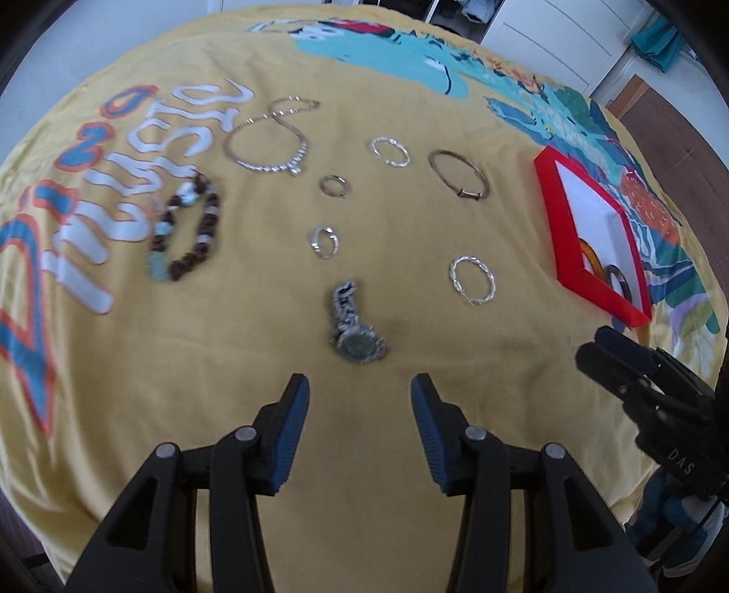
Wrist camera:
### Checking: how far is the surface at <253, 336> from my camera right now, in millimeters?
The depth is 140 millimeters.

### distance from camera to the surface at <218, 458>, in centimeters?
The depth is 6.2 centimeters.

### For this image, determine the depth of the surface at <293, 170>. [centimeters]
It's about 19.2 centimeters away.

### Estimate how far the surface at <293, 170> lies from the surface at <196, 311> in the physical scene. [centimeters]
Roughly 12.7 centimeters in a straight line.

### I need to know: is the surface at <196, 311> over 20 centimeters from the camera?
nope

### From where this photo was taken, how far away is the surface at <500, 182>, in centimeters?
Depth: 25.8 centimeters.

